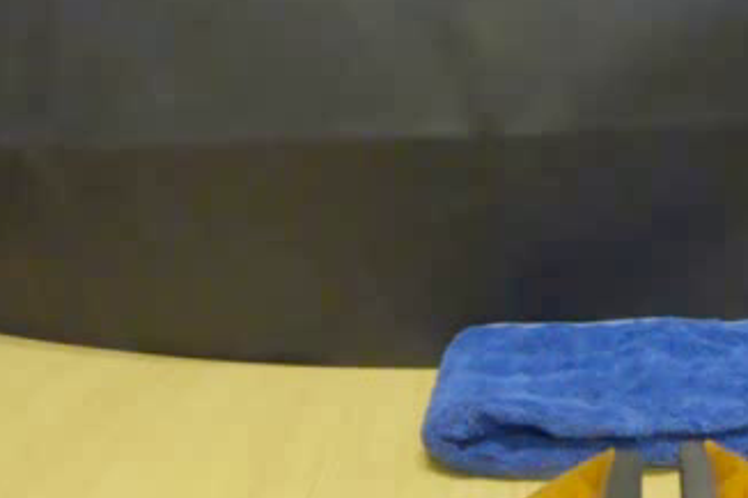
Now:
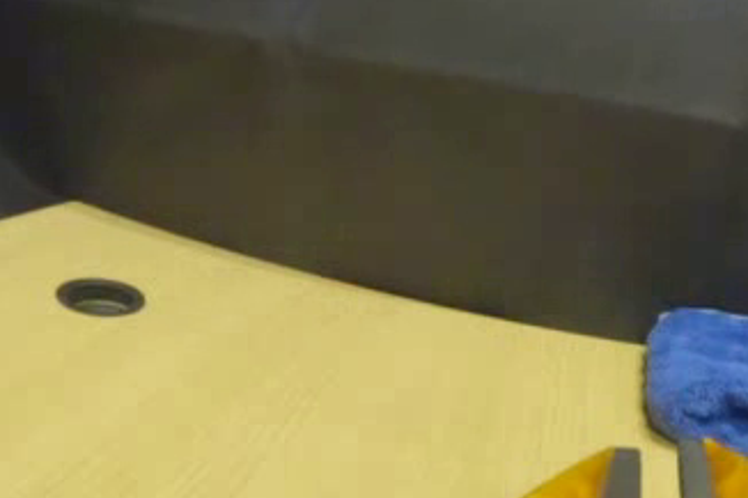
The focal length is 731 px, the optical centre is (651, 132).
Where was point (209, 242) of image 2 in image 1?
[42, 339]
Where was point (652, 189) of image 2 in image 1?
[406, 215]
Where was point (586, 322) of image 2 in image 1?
[386, 355]
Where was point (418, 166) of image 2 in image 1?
[188, 234]
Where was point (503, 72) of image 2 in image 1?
[235, 128]
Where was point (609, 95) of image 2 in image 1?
[337, 130]
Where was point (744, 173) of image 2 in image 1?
[494, 181]
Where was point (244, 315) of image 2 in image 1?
[68, 405]
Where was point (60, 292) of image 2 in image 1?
out of view
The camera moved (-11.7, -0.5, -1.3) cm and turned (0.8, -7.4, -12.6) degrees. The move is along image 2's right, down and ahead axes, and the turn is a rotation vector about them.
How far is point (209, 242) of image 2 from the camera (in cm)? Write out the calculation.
Same point in image 1: (42, 339)
Lens distortion: too large to triangulate
Depth ≈ 49.4 cm
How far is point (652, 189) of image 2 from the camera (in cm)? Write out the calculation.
Same point in image 1: (406, 215)
Lens distortion: too large to triangulate
Depth ≈ 51.4 cm
